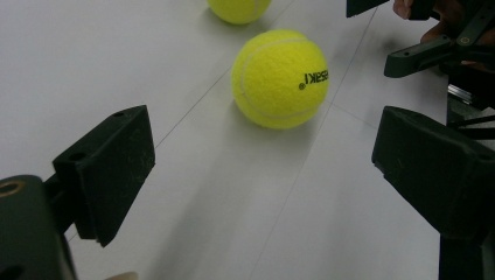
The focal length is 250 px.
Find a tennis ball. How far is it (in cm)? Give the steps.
Location: (279, 78)
Opposite edges: (280, 30), (280, 128)
Size in the image = 128 - 30 = 98 px
Actual size: about 6.1 cm
Distance = focal length * actual size / size in the image = 250 * 6.1 / 98 = 15.6 cm
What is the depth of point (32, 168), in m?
0.142
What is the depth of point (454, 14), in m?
0.234
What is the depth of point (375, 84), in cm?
25.6
